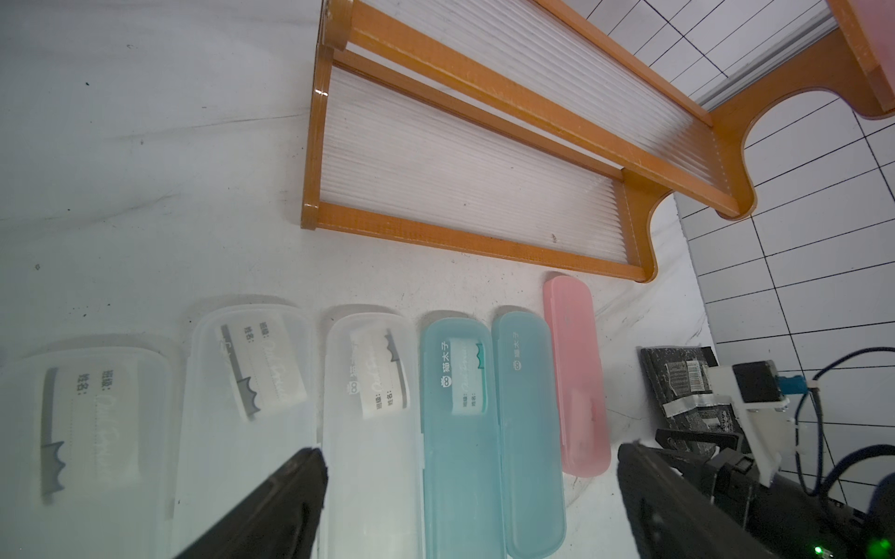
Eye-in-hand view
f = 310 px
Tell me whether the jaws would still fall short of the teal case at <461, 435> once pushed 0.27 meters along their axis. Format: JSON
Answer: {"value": false}
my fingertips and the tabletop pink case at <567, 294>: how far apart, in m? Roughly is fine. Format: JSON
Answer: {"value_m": 0.36}
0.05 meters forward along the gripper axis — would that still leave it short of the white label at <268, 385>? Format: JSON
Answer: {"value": true}
